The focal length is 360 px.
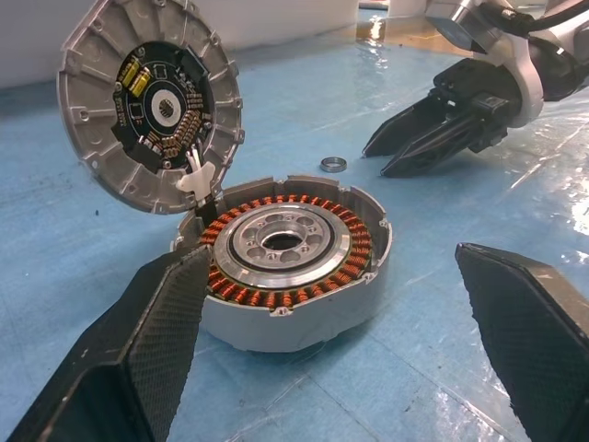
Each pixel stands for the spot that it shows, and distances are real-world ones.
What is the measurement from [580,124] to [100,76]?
0.43 metres

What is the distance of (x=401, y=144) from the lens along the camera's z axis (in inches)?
11.69

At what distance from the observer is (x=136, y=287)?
75 millimetres

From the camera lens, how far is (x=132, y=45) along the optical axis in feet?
0.46

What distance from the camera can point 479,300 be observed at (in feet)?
0.30

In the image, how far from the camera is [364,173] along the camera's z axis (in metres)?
0.28

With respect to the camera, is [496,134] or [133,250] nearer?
[133,250]

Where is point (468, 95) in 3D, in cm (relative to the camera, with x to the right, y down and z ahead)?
(11.9, -9.0, 24.3)

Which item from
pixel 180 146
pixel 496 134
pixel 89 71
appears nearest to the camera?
pixel 89 71

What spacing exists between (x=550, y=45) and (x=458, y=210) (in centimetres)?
12.8

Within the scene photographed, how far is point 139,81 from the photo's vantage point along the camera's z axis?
5.78 inches

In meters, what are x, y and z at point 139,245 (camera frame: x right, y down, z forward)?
(-0.090, 0.011, 0.208)

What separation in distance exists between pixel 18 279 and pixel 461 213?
0.856 ft

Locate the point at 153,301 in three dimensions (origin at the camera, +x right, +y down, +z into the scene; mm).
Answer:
(-28, 15, 70)

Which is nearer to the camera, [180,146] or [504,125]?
[180,146]

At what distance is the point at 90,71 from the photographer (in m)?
0.13

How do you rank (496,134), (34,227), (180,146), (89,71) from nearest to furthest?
(89,71) → (180,146) → (34,227) → (496,134)

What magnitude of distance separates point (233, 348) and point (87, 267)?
0.337 ft

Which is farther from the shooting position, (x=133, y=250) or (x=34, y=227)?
(x=34, y=227)

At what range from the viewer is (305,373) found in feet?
0.46

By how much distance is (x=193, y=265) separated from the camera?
9.0cm

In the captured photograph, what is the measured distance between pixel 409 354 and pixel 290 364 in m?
0.05

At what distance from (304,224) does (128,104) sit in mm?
90
